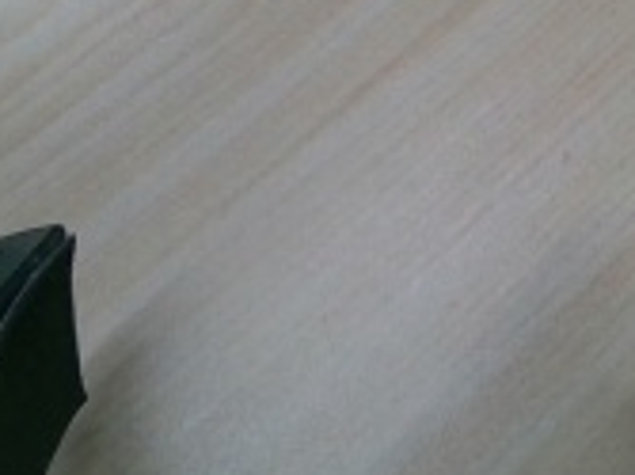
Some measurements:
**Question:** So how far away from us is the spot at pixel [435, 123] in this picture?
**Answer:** approx. 13.1 cm

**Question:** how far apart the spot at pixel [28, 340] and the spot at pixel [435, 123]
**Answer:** approx. 7.4 cm

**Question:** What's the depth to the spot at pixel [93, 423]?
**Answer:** approx. 11.1 cm

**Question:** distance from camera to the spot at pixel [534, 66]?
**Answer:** approx. 13.6 cm

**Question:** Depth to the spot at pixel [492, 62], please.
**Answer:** approx. 13.6 cm

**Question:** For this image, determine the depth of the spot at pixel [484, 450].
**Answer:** approx. 10.9 cm

